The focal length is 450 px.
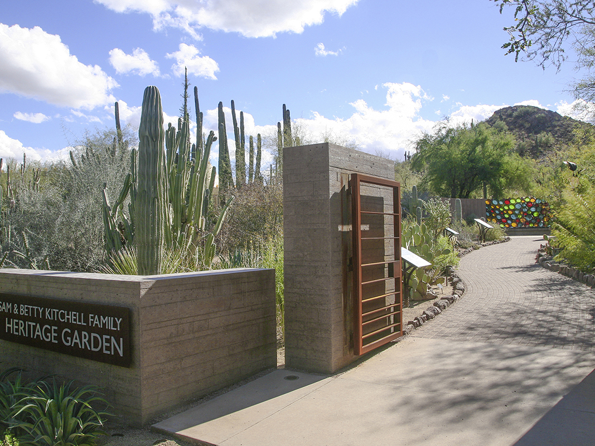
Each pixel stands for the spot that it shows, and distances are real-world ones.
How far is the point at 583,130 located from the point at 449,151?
20.1m

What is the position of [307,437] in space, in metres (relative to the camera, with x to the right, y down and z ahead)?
(0.08, 1.82, 3.82)

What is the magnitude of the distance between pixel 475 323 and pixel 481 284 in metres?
4.47

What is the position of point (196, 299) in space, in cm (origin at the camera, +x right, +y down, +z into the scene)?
(-109, 82, 481)

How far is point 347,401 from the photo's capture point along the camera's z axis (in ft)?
14.9

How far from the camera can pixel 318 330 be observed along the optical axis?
17.8ft

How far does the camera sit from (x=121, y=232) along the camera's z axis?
31.3 ft

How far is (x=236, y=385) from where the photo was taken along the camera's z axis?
522 cm

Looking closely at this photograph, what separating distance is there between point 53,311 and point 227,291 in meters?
1.96

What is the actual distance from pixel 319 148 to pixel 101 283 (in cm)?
286

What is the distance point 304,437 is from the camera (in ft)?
12.5

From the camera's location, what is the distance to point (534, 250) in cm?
1872

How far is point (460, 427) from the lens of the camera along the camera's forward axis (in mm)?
3901

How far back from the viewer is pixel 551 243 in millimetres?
15269

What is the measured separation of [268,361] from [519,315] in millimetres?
4910

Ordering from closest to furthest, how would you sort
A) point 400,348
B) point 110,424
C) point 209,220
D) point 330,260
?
point 110,424 < point 330,260 < point 400,348 < point 209,220

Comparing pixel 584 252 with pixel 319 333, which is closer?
pixel 319 333

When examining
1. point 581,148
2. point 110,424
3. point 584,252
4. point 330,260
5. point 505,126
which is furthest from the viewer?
point 505,126

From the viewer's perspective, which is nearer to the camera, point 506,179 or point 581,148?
point 581,148

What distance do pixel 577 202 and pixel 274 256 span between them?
798 cm

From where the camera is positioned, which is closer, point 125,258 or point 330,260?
point 330,260

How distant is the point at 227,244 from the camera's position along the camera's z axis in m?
13.1

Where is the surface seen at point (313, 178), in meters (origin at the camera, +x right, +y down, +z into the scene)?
(0.19, -0.54, 5.45)
